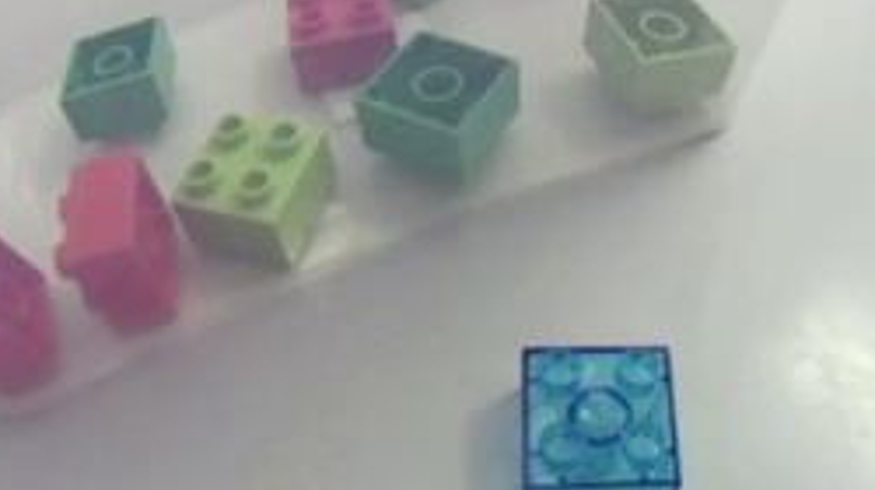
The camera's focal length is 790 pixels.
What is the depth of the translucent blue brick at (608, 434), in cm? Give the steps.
Physical span ≈ 3.0 cm
Endpoints: (519, 434), (673, 434)
Span in pixels = 673 - 519 = 154 px
Depth = focal length × physical span / span in pixels = 790 × 3.0 / 154 = 15.4 cm
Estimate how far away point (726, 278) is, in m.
0.196
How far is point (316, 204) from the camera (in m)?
0.172
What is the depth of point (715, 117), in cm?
21.9
